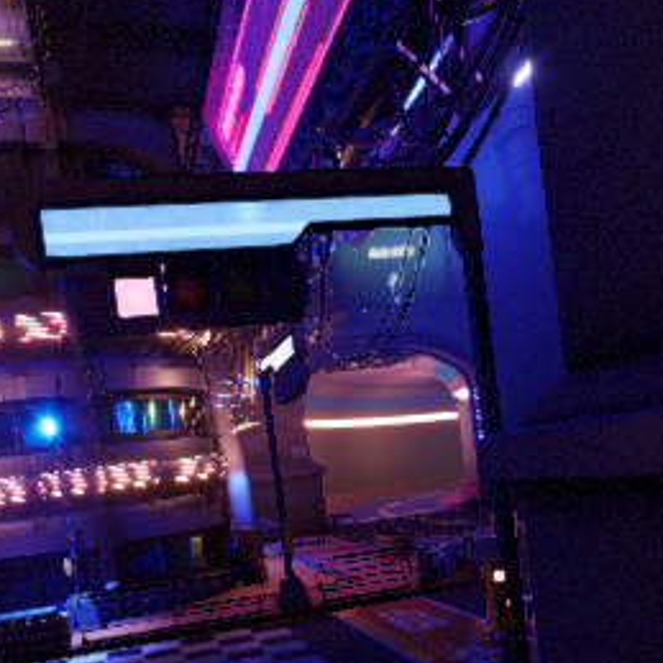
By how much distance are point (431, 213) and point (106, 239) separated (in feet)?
12.4

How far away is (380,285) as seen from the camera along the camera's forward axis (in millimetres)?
51166

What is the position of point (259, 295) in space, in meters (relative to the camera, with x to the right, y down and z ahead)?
(-0.80, -0.31, 9.67)

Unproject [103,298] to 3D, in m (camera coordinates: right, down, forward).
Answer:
(-2.43, -0.26, 9.13)

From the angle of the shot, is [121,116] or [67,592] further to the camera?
[121,116]

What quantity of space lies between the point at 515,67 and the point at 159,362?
55.8ft

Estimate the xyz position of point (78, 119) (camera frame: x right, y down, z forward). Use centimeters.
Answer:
(-772, -612, 2725)

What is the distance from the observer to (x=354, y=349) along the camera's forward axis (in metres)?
53.4

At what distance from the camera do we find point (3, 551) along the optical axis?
2406 cm

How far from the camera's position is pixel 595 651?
275 inches

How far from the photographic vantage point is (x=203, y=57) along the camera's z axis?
24101 mm

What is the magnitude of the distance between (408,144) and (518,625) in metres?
12.4

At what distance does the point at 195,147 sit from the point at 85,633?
16869mm

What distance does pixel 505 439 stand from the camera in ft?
26.1

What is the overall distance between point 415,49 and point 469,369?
1667 inches

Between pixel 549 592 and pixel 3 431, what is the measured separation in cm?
2153

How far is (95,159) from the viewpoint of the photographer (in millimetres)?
27915

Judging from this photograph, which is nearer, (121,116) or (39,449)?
(39,449)

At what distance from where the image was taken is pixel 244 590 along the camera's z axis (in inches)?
1064

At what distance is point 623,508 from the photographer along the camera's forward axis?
21.4 feet
